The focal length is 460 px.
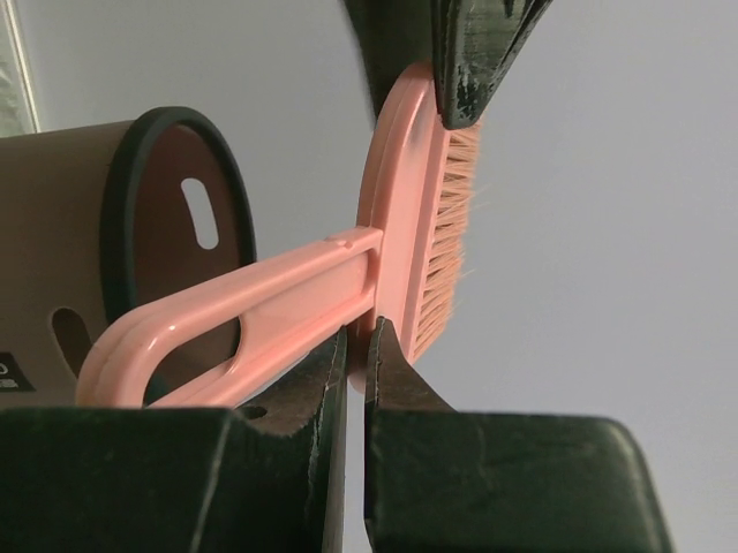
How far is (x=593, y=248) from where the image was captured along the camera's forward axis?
0.492 m

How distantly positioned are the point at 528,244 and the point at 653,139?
16.5 centimetres

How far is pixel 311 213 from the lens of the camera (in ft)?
1.684

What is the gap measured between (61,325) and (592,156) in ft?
1.586

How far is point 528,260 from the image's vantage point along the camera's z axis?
49.9 cm

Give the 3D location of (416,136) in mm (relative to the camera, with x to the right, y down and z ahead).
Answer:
(12, -42, 139)

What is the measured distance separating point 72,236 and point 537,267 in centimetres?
43.2

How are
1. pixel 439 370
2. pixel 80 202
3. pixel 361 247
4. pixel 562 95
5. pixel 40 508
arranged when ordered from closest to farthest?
pixel 40 508 < pixel 361 247 < pixel 80 202 < pixel 562 95 < pixel 439 370

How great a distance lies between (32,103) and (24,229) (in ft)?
1.230

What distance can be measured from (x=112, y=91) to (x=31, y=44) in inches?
3.66

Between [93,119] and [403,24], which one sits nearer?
[403,24]

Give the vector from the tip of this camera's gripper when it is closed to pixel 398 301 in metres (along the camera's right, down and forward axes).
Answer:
(0.013, -0.009, 0.014)

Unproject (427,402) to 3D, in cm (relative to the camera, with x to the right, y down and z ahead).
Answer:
(0.9, 2.3, 8.0)

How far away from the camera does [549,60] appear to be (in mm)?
463

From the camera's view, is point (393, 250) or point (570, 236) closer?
point (393, 250)

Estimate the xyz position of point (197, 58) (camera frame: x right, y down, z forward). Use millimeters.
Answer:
(-192, -230, 480)

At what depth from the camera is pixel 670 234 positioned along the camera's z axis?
48.2 centimetres

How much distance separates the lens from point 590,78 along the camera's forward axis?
0.463 m

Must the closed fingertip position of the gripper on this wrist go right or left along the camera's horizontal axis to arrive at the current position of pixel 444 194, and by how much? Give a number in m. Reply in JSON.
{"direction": "right", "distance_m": 0.032}

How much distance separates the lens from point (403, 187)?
13.8 centimetres

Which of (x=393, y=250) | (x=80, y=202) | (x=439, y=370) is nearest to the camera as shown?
(x=393, y=250)

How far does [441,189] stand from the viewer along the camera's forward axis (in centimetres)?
16.8

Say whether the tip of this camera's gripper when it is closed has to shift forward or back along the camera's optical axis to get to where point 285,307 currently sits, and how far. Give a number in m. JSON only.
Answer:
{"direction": "back", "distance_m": 0.050}

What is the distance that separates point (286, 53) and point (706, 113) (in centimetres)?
43.8

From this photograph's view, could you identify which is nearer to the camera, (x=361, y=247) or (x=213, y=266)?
(x=361, y=247)

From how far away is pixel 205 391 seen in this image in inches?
3.30

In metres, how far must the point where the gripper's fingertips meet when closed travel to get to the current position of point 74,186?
0.161
